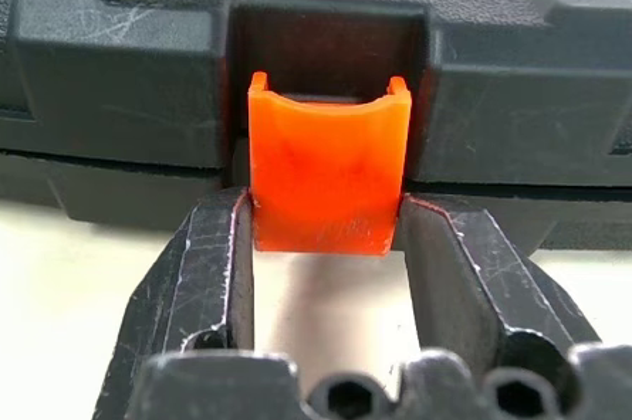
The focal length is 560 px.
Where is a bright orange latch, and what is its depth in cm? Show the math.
Pixel: (327, 162)
Edge pixels: (251, 161), (404, 166)
Span in the image = sqrt((404 - 251)**2 + (166 - 161)**2) = 153 px
Real span ~ 2.7 cm
Depth = focal length * real span / span in the image = 560 * 2.7 / 153 = 9.9 cm
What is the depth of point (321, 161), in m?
0.098
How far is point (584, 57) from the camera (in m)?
0.091
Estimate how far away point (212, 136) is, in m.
0.100
